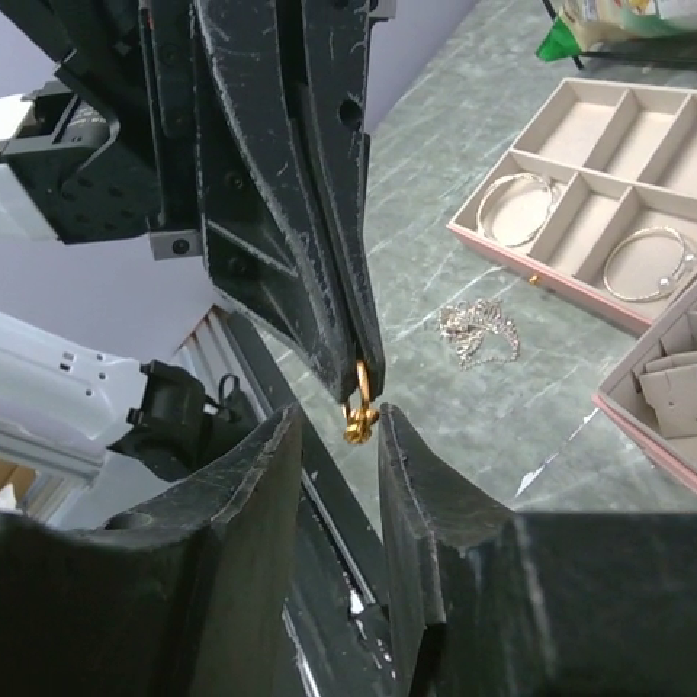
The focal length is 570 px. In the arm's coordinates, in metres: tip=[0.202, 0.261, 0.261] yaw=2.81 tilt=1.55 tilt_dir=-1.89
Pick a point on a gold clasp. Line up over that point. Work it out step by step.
Gold clasp: pixel (362, 417)
Where the gripper would land: (664, 606)
Gap right in the picture ≈ 0.003 m
Gap up in the picture ≈ 0.002 m
Picture right, in the arm's axes = (cos(yaw), sin(yaw)) = (cos(2.81), sin(2.81)) = (-0.946, 0.326)
Picture up, in the arm's axes = (-sin(yaw), cos(yaw)) = (-0.326, -0.946)
Move = gap right * picture right + gap up * picture up = 0.003 * (-0.946, 0.326) + 0.002 * (-0.326, -0.946) = (-0.003, -0.001) m
New position = tip + move = (0.202, 0.261) + (-0.003, -0.001) = (0.199, 0.260) m
Distance to move = sqrt((-0.003)^2 + (-0.001)^2) = 0.003 m
Lined up already (within 0.02 m)? 0.003 < 0.02, so yes
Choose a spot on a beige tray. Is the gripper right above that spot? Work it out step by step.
Beige tray: pixel (635, 156)
Where the gripper would land: (664, 606)
Gap right in the picture ≈ 0.081 m, ignoring height (the point only appears left of the landing spot because of the viewpoint)
Gap up in the picture ≈ 0.312 m
Picture right, in the arm's axes = (cos(yaw), sin(yaw)) = (cos(2.81), sin(2.81)) = (-0.946, 0.326)
Picture up, in the arm's axes = (-sin(yaw), cos(yaw)) = (-0.326, -0.946)
Move = gap right * picture right + gap up * picture up = 0.081 * (-0.946, 0.326) + 0.312 * (-0.326, -0.946) = (-0.178, -0.269) m
New position = tip + move = (0.202, 0.261) + (-0.178, -0.269) = (0.024, -0.008) m
Distance to move = sqrt((-0.178)^2 + (-0.269)^2) = 0.323 m
Lined up (within 0.02 m)? 0.323 >= 0.02, so no
